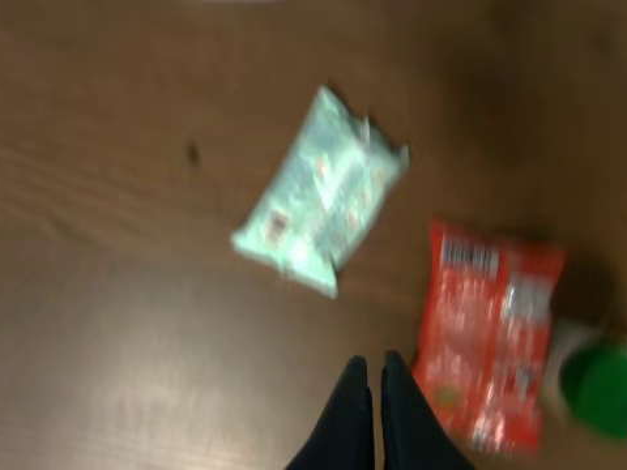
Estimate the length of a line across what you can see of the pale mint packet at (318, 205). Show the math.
Real size ≈ 13.9 cm
Edges: (280, 270), (368, 122)
Size in the image = √((368 − 280)² + (270 − 122)²) = 172 px
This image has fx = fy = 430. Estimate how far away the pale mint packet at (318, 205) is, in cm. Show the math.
Distance = focal length × real size / size in the image = 430 × 13.9 / 172 = 34.8 cm
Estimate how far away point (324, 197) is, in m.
0.340
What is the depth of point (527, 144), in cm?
36.9
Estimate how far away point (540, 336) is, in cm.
32.6
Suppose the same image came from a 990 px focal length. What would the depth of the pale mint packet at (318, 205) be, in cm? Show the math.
Distance = focal length × real size / size in the image = 990 × 13.9 / 172 = 80.0 cm
